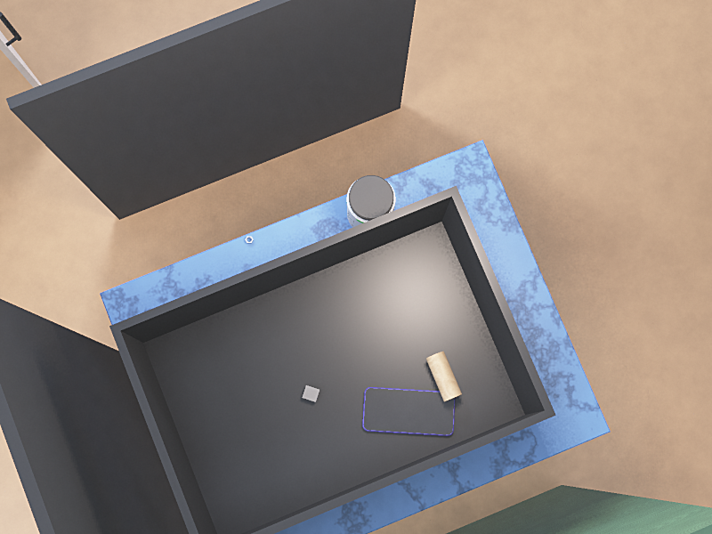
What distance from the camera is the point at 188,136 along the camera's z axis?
2608 mm

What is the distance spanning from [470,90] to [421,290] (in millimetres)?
1075

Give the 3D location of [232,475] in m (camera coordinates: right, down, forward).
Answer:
(-0.214, 0.363, 2.108)

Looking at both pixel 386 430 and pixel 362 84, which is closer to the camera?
pixel 386 430

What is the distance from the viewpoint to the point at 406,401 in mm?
2120

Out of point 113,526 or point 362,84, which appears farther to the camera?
point 362,84

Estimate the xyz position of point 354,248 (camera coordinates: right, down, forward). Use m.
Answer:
(-0.002, -0.031, 2.079)

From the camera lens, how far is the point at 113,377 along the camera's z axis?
2.711 m

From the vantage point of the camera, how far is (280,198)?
10.016ft

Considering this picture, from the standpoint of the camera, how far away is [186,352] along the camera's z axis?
2.140 m

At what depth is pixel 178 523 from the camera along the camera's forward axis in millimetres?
2791

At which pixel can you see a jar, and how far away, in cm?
(369, 199), 204.2 cm

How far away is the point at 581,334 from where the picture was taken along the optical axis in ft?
9.857

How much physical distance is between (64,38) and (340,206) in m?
1.268

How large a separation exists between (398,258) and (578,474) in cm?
105.2

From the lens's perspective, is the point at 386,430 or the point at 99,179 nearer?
the point at 386,430

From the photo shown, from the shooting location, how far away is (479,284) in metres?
2.047

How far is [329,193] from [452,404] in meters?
1.054
